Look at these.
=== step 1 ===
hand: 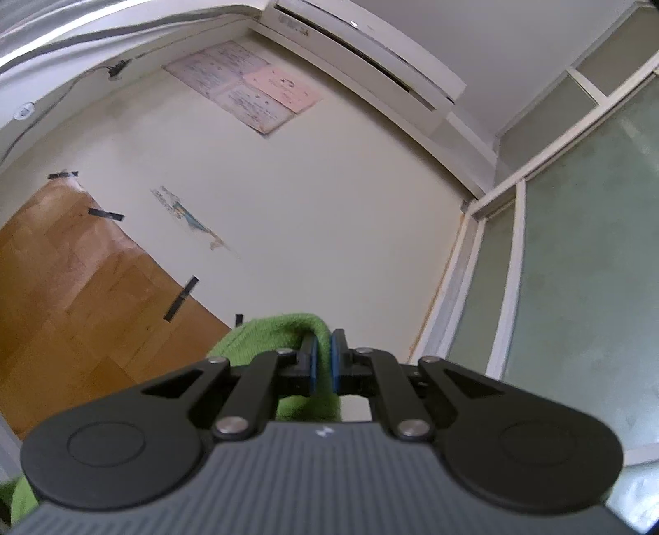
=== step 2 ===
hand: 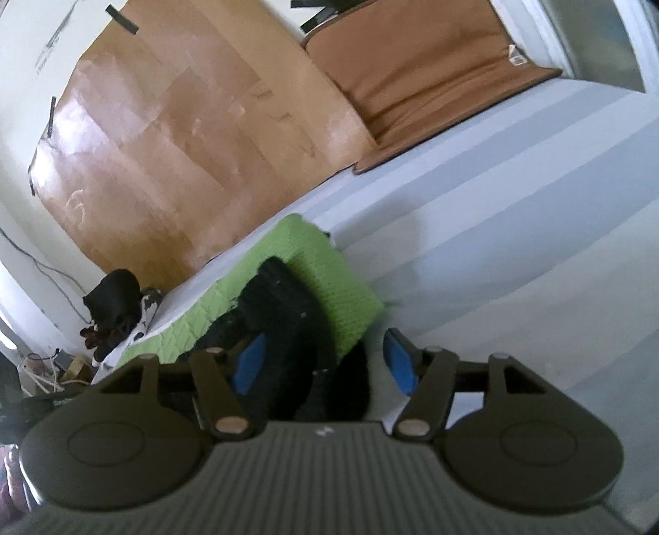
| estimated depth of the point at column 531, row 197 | 16.6 centimeters |
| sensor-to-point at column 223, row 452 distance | 4.9 centimeters |
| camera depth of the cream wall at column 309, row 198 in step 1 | 89.2 centimeters |
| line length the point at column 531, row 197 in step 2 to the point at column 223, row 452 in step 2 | 20.7 centimeters |
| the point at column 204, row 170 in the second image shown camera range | 55.9 centimeters |
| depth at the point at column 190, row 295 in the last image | 53.0 centimeters |
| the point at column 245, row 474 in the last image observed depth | 4.4 centimeters |
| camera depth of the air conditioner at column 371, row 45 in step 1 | 92.1 centimeters |
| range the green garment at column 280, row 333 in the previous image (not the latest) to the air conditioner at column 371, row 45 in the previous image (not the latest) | 117.8 centimeters |
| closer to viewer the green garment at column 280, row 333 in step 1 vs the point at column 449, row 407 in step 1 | The point at column 449, row 407 in step 1 |
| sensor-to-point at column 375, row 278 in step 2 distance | 22.1 centimeters |
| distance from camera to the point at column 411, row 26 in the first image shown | 114.6 centimeters |
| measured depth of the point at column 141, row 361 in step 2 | 8.2 centimeters |
